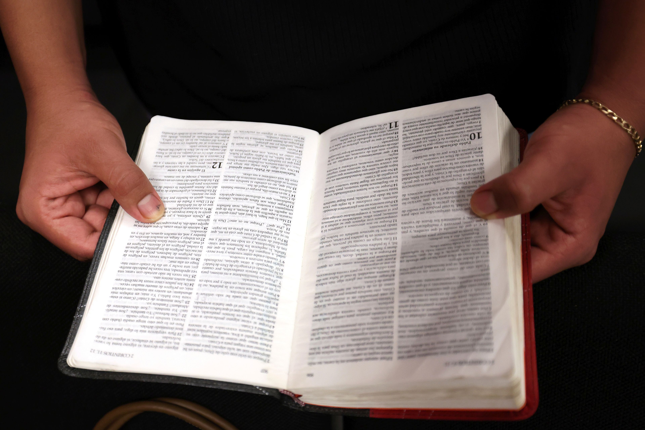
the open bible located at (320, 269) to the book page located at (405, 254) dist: 5.6 cm
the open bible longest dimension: 27.6 cm
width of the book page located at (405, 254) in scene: 12.5 cm
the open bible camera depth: 35.0 cm
